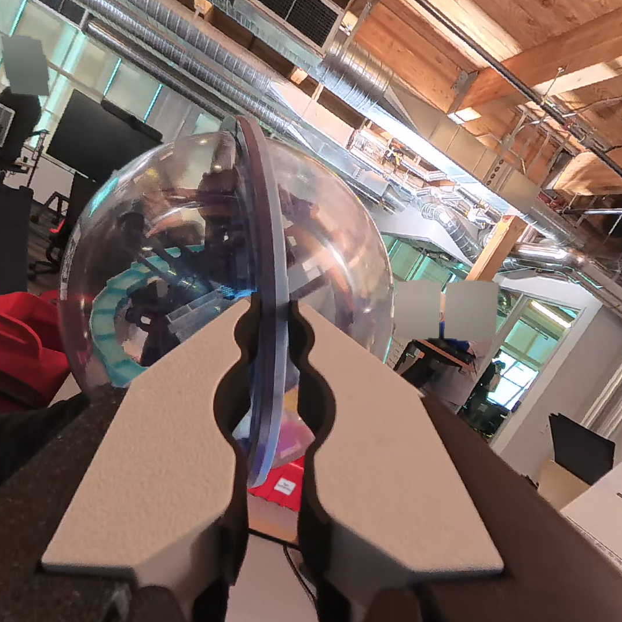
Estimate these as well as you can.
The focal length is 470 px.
Compared with the spot at pixel (323, 393), is the spot at pixel (113, 187) farther from the camera? Reply YES or NO.
YES
How far from the camera would you say the spot at pixel (526, 112) is?
It's 4.48 meters away.
I need the actual distance from the spot at pixel (564, 225) to the spot at pixel (199, 344), not the on-screen one.
5.06 meters or so.
Depth of the spot at pixel (564, 225) minus depth of the spot at pixel (594, 449)?
It's 2.63 meters deeper.
